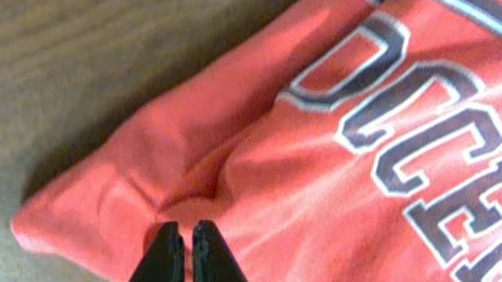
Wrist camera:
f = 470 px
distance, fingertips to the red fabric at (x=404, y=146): 4 inches.
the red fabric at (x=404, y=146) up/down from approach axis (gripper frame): 1 inch down.
